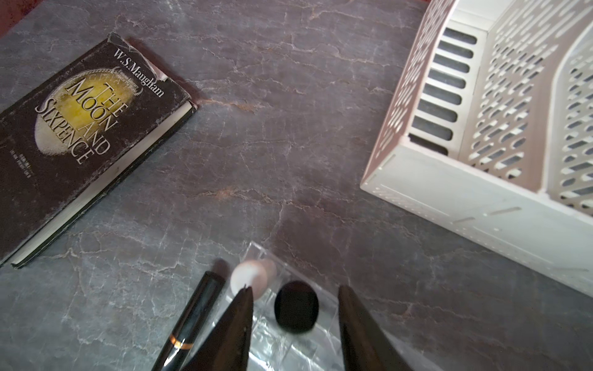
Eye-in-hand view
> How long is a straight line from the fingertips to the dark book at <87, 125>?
26.8 cm
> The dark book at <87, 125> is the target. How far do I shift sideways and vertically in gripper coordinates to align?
left: 21.6 cm / up: 4.0 cm
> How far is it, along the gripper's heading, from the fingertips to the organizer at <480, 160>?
10.8 cm
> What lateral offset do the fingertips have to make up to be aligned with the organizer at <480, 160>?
right: 16.2 cm
